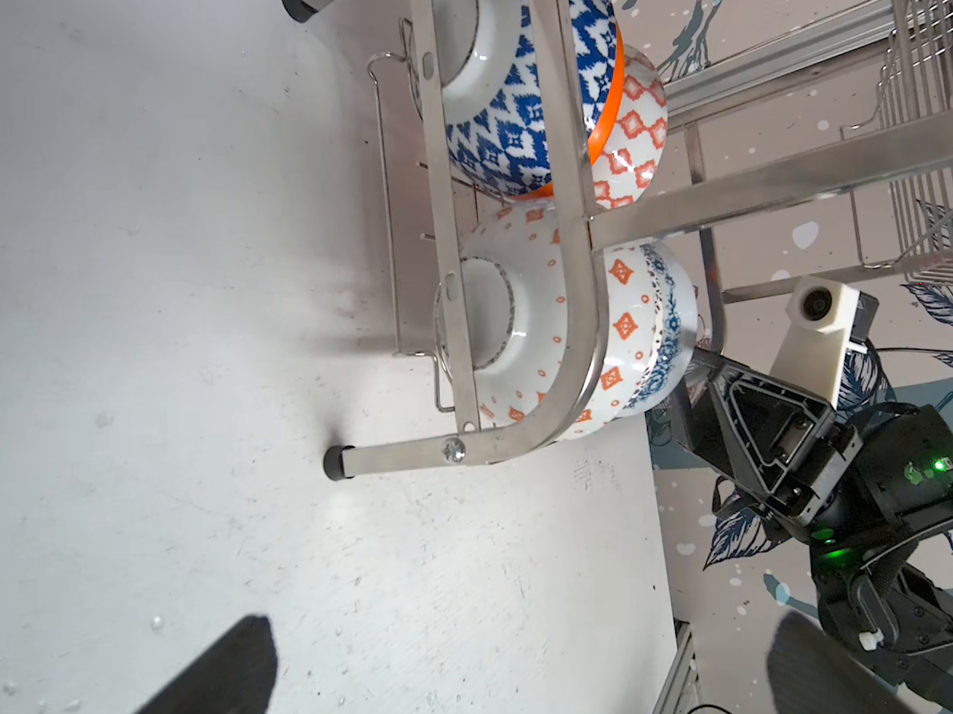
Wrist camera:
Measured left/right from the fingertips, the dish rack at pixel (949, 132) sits 11.3cm to the right.
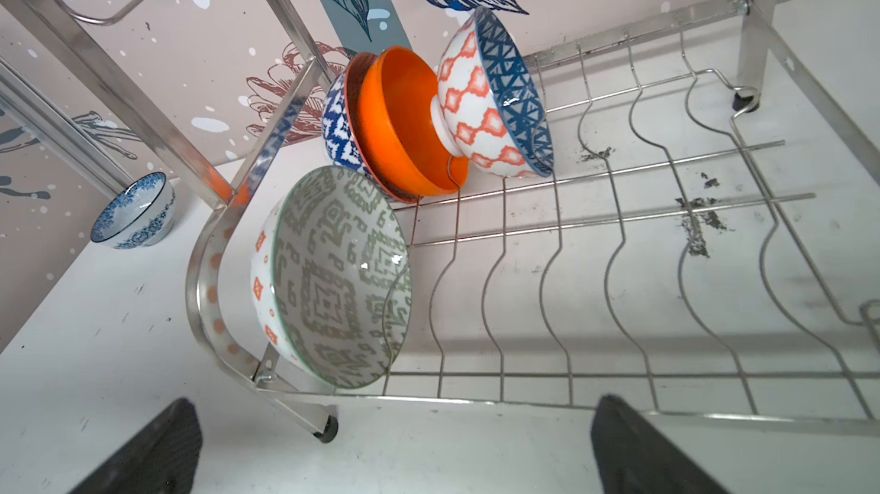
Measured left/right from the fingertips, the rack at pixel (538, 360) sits 9.2cm to the right.
